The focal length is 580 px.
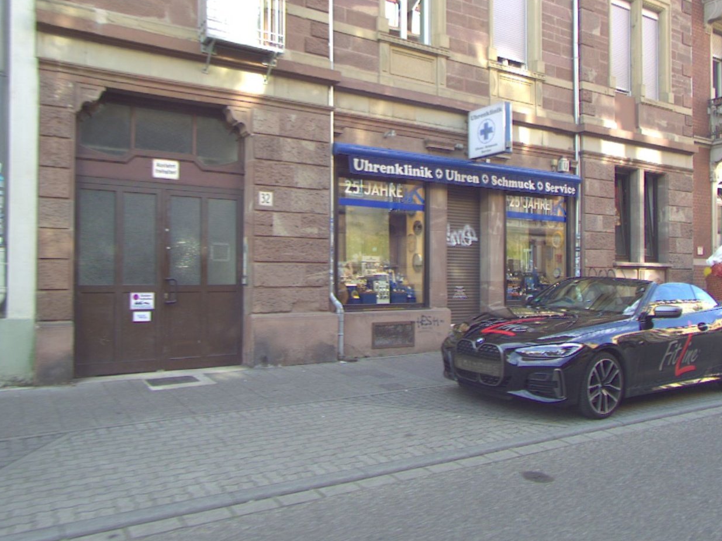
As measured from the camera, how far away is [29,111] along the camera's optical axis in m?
6.40

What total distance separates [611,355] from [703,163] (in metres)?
11.1

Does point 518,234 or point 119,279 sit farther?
point 518,234

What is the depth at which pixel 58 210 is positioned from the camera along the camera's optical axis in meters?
6.57

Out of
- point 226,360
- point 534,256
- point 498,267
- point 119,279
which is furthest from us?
point 534,256

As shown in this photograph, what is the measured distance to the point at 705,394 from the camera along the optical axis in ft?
23.0

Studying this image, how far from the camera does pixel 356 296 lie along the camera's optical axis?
9.31m

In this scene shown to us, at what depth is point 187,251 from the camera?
7779 mm

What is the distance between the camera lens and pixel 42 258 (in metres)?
6.50

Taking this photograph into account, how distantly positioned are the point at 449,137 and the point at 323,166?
282 cm

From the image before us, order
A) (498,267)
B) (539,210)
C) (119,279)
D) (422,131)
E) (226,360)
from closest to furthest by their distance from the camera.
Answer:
(119,279), (226,360), (422,131), (498,267), (539,210)

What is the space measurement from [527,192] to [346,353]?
22.2 ft

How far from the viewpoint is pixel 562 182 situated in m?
11.7

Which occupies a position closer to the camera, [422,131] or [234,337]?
[234,337]

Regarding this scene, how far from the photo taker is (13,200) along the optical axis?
6318 millimetres

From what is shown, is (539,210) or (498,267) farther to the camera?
(539,210)

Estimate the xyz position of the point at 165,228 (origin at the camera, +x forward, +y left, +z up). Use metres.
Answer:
(7.57, 2.63, 0.54)

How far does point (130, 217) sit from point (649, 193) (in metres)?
11.8

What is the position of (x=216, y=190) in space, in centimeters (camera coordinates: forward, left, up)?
(796, 204, 109)

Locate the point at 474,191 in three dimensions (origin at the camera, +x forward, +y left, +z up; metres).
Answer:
(10.83, -2.08, 1.41)

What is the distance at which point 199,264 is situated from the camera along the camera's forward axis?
777 cm

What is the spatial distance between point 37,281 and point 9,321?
518mm

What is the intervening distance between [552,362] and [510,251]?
21.9ft
